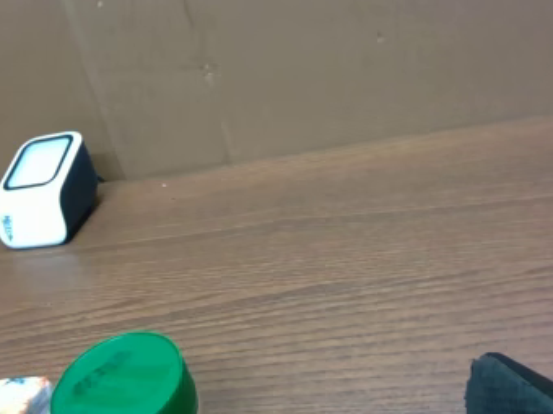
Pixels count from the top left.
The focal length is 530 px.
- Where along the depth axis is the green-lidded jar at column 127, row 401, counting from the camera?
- 0.235m
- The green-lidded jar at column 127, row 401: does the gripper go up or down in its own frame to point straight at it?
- down
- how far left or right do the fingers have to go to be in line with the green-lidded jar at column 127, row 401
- left by 0.040m
